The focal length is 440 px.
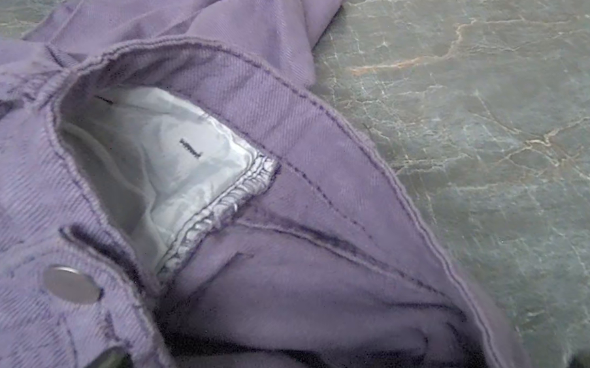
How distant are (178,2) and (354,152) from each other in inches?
9.02

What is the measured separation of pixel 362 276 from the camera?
0.553ft

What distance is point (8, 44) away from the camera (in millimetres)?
288

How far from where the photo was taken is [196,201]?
175 mm

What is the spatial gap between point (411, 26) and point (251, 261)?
23.5 centimetres

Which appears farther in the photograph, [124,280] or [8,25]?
[8,25]

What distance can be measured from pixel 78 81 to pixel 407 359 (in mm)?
148

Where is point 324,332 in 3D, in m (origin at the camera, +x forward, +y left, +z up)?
(0.170, -0.012, -0.050)

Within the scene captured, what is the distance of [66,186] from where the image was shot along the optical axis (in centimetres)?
14.0

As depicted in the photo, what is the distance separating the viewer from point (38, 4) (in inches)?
14.52

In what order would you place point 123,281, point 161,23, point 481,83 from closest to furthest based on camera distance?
point 123,281, point 481,83, point 161,23

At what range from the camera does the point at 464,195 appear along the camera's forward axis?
0.228m

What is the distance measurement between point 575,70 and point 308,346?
10.17 inches

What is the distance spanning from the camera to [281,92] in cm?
16.9

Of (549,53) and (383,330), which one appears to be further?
(549,53)

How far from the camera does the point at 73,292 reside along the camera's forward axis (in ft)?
0.465

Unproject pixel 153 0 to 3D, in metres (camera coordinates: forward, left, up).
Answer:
(0.330, 0.103, 0.129)

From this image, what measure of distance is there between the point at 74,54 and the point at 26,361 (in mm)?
218

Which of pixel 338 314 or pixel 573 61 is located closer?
pixel 338 314

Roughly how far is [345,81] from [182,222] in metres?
0.159

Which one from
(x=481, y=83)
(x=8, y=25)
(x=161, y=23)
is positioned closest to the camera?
(x=481, y=83)

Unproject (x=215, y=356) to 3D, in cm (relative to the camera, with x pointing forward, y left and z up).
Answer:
(17.3, 2.7, -5.6)

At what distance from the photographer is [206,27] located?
260mm
